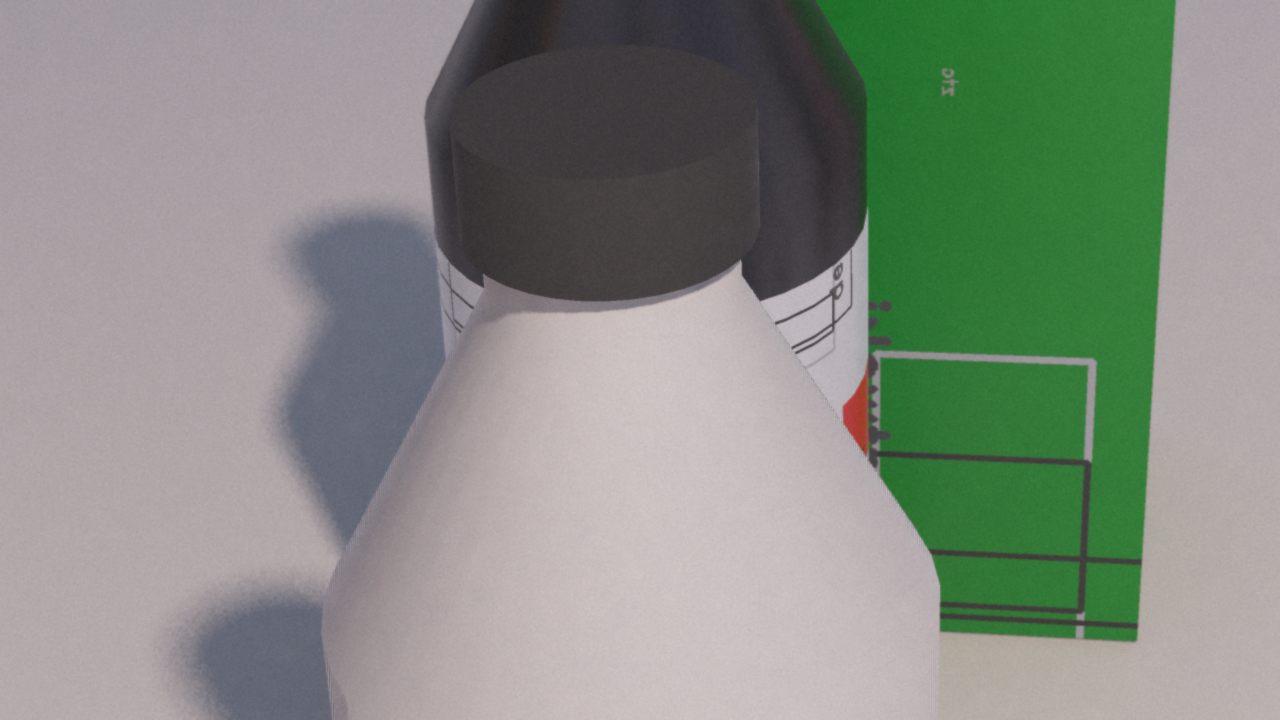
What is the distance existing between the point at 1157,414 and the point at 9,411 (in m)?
0.24

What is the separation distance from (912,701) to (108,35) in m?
0.52

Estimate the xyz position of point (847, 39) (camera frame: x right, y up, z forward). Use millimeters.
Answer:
(34, 52, 452)

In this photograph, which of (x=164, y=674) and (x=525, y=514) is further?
(x=164, y=674)

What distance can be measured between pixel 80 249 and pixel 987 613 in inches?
10.10

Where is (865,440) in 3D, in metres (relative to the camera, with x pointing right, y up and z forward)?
(0.035, -0.013, 0.431)

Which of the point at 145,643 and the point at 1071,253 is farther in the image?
the point at 145,643

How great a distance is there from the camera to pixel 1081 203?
461 millimetres

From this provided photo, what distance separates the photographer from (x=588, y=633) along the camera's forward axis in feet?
0.89

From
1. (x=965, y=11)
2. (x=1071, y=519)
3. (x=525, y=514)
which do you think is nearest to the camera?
(x=525, y=514)

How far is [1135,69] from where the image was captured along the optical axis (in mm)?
447

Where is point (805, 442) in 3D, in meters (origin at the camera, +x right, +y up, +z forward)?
(0.017, -0.008, 0.279)

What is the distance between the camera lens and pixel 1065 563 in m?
0.50

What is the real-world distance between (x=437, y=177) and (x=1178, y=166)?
0.31m

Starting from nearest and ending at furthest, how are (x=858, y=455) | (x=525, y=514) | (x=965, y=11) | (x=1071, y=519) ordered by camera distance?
(x=525, y=514), (x=858, y=455), (x=965, y=11), (x=1071, y=519)

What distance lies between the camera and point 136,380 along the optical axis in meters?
0.60

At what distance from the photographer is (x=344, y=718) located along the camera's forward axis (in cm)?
29.0

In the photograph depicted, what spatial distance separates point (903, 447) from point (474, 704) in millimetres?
227

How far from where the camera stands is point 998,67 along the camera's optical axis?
0.45 metres

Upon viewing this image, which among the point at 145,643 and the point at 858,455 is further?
the point at 145,643

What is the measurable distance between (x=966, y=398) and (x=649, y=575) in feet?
0.73

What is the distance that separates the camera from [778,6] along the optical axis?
38.8cm

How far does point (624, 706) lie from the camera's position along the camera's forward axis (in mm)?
270
